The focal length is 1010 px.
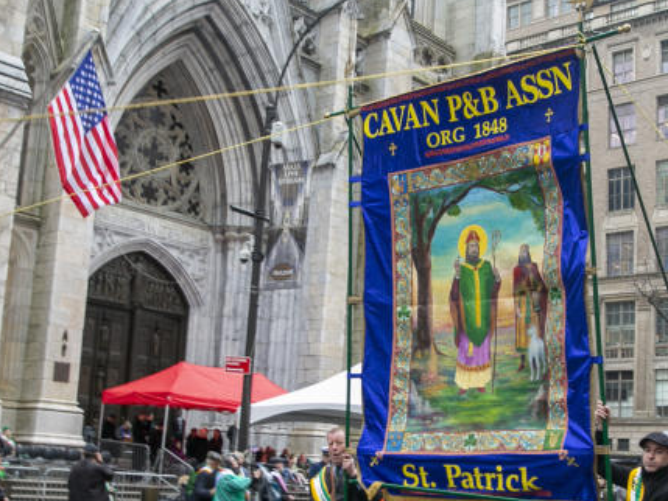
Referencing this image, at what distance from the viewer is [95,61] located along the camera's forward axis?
2365 centimetres

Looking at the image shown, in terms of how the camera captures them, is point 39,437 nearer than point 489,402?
No

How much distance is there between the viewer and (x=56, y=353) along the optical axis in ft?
74.0

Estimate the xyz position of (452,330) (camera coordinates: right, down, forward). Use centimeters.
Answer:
(87, 59, 734)

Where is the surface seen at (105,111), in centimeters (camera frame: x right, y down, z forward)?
(-452, -274, 2059)

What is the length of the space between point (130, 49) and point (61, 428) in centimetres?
969

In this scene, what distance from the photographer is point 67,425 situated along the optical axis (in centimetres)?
2248

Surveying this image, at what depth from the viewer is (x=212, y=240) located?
1160 inches

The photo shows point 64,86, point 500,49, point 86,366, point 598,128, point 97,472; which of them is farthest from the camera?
point 598,128

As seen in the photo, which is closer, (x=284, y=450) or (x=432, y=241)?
(x=432, y=241)

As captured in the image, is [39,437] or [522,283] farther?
[39,437]

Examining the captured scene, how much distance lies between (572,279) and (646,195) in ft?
158

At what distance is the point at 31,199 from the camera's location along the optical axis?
23232mm

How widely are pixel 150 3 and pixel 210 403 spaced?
10.8 m

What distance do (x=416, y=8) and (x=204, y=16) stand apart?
35.0 ft

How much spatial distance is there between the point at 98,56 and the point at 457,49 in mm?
15676

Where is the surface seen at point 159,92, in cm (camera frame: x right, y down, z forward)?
(-487, -440, 2908)

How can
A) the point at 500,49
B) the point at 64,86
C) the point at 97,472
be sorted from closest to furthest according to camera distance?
1. the point at 97,472
2. the point at 64,86
3. the point at 500,49

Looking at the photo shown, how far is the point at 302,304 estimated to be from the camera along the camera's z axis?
29.4 m

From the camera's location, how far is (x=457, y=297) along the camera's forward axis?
7380 millimetres

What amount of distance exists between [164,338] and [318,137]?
24.5 ft

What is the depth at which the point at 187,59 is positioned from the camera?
2862cm

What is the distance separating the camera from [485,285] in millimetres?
7235
